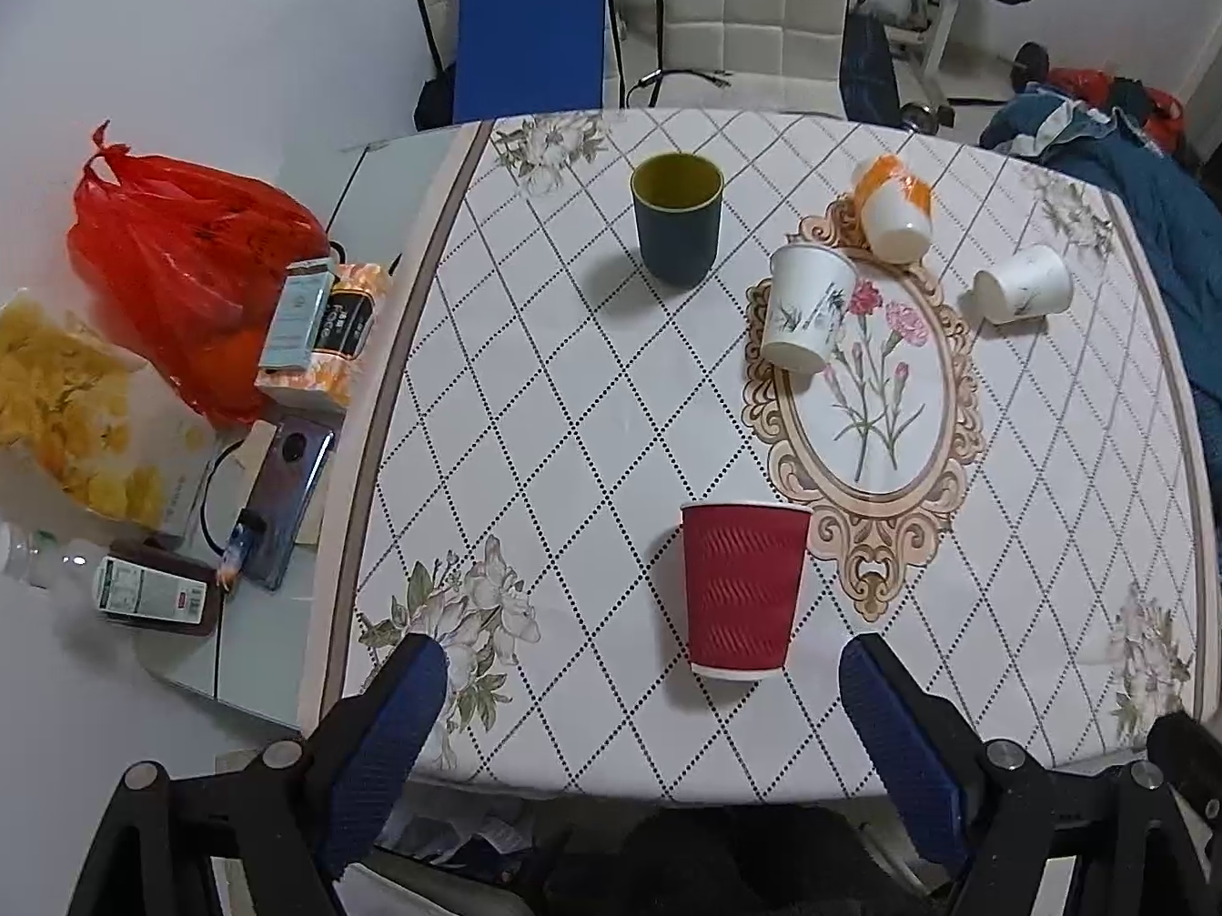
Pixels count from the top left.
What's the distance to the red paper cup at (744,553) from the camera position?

33.4cm.

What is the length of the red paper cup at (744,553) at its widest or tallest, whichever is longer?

11.0cm.

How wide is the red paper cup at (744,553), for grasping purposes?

7.1cm.

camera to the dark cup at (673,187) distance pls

40.7cm.

